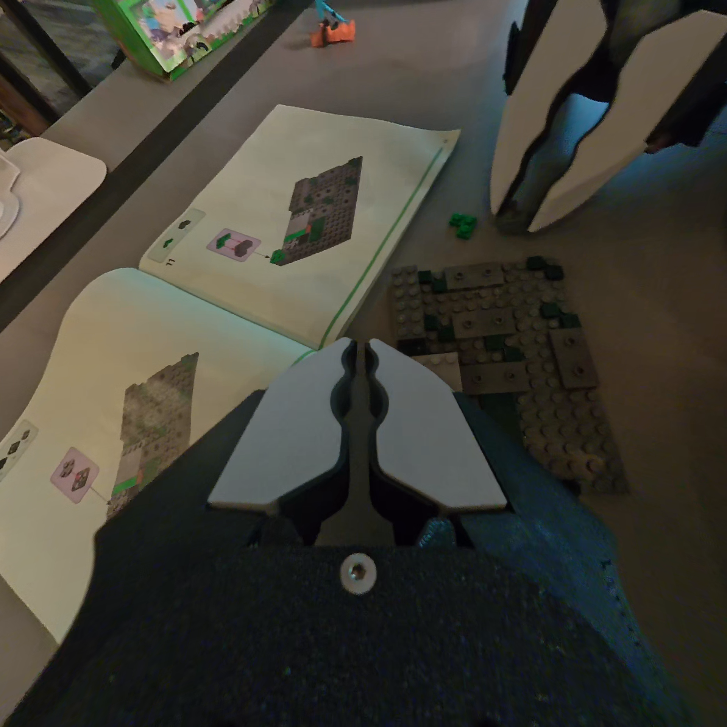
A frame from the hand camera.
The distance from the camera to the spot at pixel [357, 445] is 164 mm.
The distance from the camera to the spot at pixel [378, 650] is 41 mm.
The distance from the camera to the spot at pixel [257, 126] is 281 mm.
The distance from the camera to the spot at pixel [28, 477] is 189 mm.
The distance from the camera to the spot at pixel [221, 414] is 163 mm.
